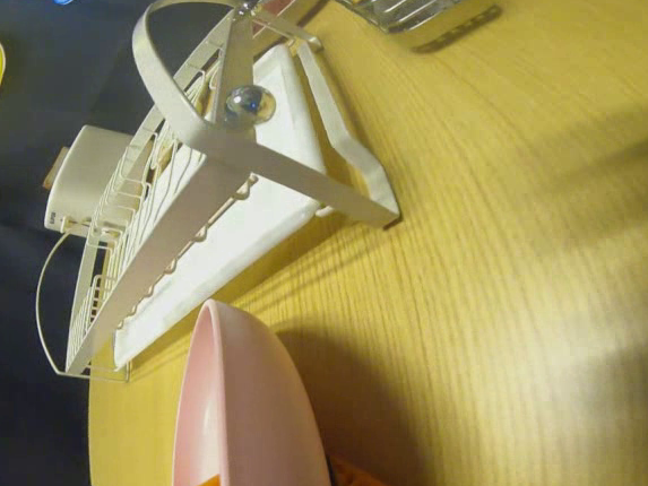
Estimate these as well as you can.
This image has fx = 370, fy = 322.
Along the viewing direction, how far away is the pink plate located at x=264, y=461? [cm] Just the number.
7.0
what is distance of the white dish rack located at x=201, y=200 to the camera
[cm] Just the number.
11.9
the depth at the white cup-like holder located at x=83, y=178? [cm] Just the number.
48.7
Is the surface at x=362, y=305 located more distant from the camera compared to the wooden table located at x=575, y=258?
Yes.
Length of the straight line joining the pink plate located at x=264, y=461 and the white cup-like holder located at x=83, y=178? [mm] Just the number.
579
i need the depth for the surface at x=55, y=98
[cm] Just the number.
58.0
